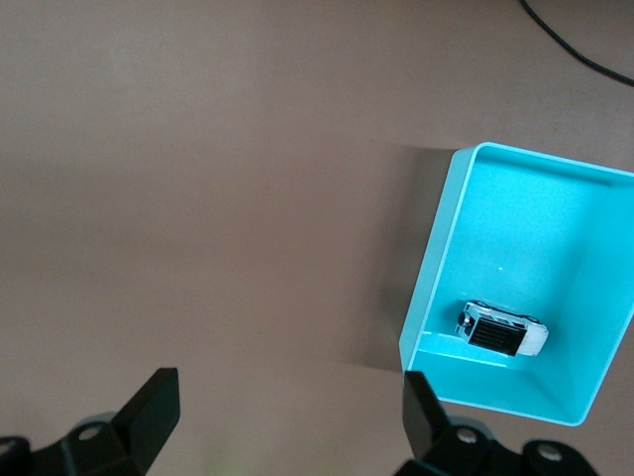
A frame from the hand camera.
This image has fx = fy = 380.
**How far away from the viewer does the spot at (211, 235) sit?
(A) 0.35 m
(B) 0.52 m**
B

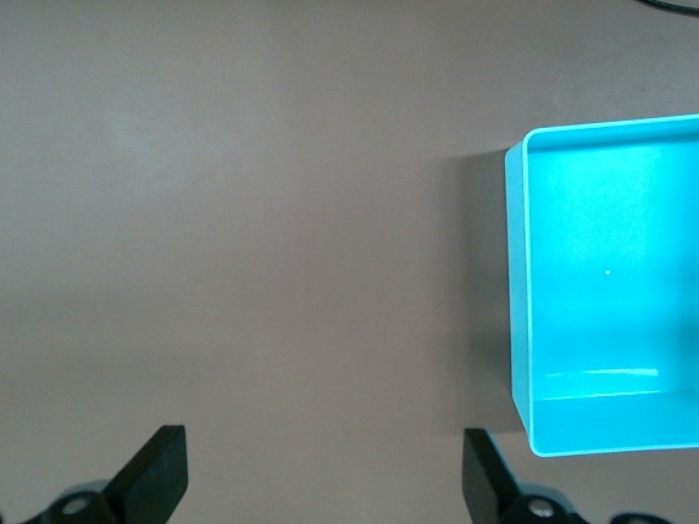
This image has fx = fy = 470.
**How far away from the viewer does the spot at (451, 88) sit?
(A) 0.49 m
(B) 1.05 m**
A

